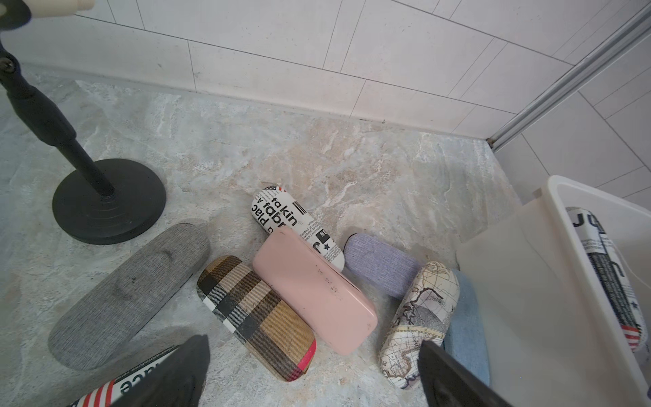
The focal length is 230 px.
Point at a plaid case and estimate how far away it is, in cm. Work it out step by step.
Position in the image: (256, 315)
Edges: (207, 266), (308, 367)
Size in the image = √((308 - 207)² + (367 - 266)²) = 143 px
Actual size ≈ 15.7 cm
Distance = focal length · actual size / size in the image = 230 · 15.7 / 143 = 25.3 cm
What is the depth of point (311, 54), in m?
0.413
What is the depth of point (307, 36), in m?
0.391
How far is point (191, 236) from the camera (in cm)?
27.4
